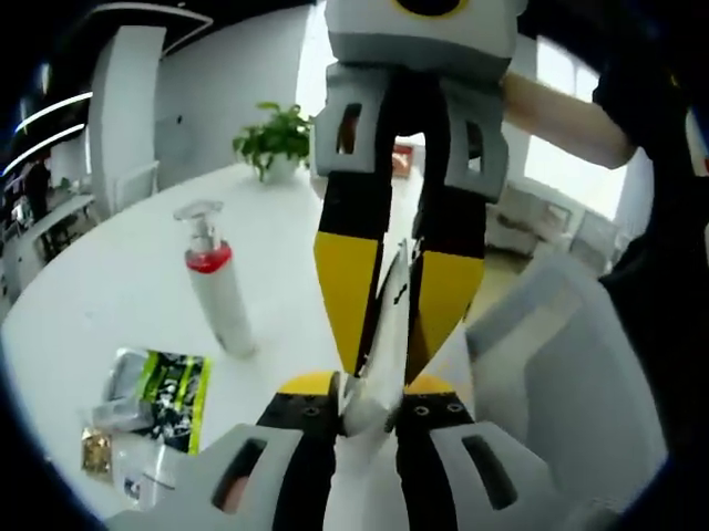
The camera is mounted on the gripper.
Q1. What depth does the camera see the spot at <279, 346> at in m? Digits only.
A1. 0.253

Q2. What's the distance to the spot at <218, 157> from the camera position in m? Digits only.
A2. 2.280

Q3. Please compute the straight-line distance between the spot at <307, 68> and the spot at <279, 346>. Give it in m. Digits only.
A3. 2.616

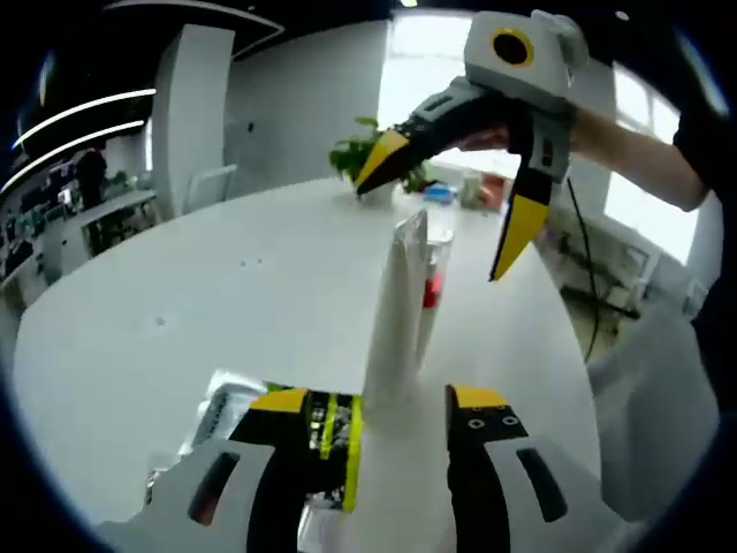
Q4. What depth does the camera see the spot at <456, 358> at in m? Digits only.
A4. 0.277

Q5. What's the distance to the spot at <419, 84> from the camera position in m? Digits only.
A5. 1.808

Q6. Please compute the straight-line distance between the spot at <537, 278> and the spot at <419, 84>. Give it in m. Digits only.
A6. 2.270

